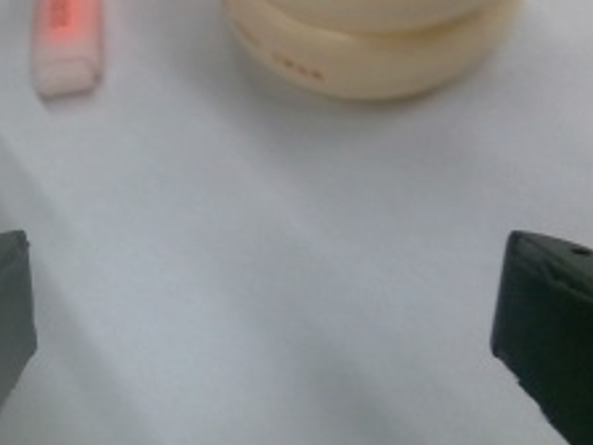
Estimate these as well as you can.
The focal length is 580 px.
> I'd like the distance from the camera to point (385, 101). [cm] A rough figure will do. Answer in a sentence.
The distance between the lens and point (385, 101) is 20 centimetres.
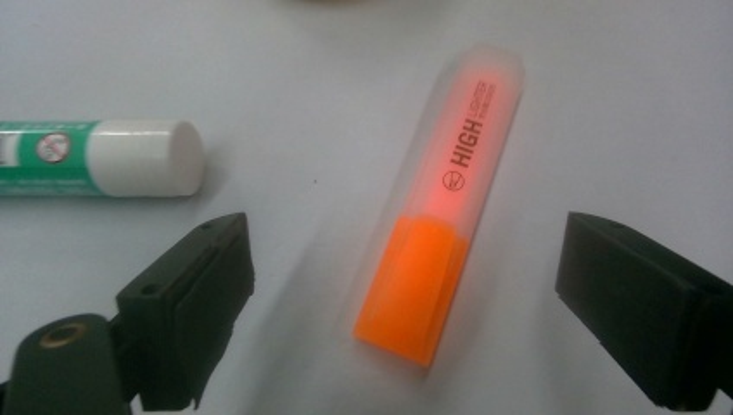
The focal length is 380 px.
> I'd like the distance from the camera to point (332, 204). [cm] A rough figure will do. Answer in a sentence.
The distance between the lens and point (332, 204) is 13 centimetres.
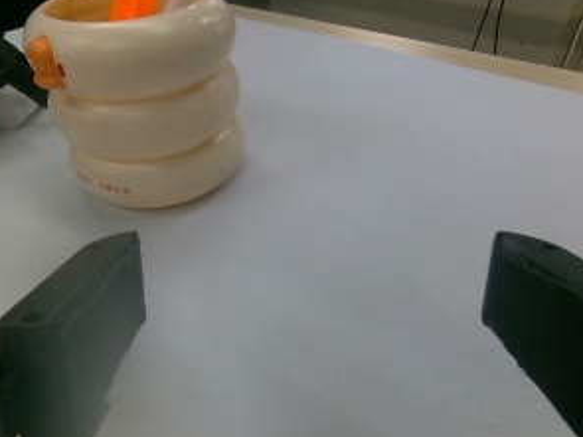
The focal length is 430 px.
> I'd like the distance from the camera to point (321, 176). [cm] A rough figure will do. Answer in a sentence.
The distance between the lens and point (321, 176) is 26 centimetres.
